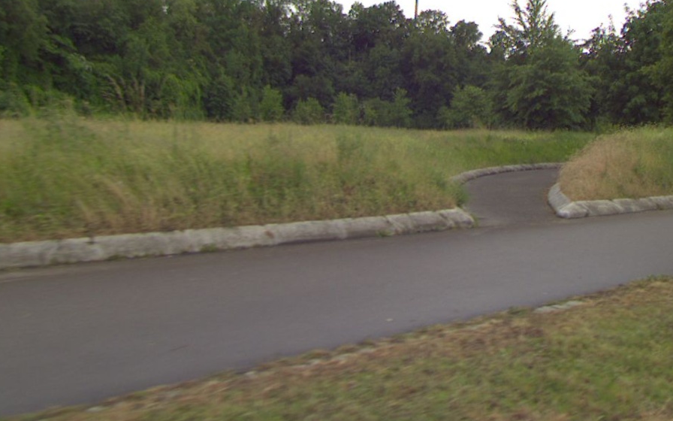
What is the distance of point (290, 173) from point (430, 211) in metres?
2.08

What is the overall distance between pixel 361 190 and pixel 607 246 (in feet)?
11.0

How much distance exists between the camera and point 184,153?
946 cm

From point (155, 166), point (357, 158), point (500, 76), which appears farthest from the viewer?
point (500, 76)

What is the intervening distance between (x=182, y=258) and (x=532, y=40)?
1662 inches

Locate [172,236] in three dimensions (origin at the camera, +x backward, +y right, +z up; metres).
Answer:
(-8.31, -1.76, -0.26)

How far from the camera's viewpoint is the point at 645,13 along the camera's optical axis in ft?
133

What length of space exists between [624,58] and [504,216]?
113 ft

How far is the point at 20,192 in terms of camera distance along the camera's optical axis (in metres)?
8.04

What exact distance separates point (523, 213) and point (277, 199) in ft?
16.7

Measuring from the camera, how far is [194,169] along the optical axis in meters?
9.36

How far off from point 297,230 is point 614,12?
40381mm

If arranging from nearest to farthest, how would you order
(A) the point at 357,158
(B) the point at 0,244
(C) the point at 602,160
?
(B) the point at 0,244 → (A) the point at 357,158 → (C) the point at 602,160

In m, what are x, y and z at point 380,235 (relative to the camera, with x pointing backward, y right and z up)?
(-9.65, 0.58, -0.30)

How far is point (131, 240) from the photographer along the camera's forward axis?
8.06 m

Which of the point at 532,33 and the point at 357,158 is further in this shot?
the point at 532,33

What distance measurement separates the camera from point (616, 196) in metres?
13.5

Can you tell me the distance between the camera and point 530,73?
37821mm

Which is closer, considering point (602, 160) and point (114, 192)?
point (114, 192)

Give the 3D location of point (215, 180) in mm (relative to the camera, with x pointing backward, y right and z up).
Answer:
(-9240, -1468, 359)

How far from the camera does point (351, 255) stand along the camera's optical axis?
8.20 meters

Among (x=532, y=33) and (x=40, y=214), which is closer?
(x=40, y=214)

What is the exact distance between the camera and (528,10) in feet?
157
